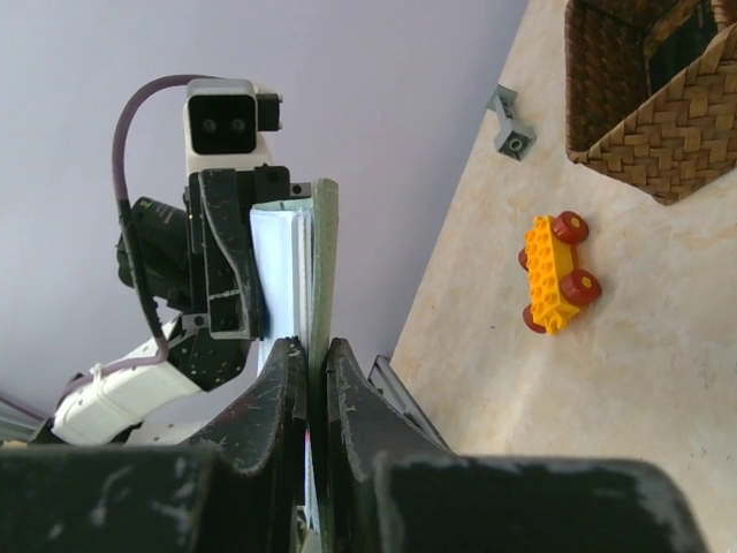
Q1. camera distance: the spot at pixel (446, 373) less than the spot at pixel (8, 340)? Return a boolean.
A1. true

Q2. camera distance: the spot at pixel (380, 373) less than the spot at pixel (735, 210)? Return a boolean.
A2. false

Q3. how far away is the spot at pixel (66, 214) from the camera in this shot
Report lengths in centimetres. Roughly is fine.
A3. 71

Q4. distance from camera to the spot at pixel (142, 338) (centimetres)? Roughly is fine.
A4. 76

Q5. the depth at the spot at pixel (158, 27) (centimetres)? Roughly is fine.
A5. 70

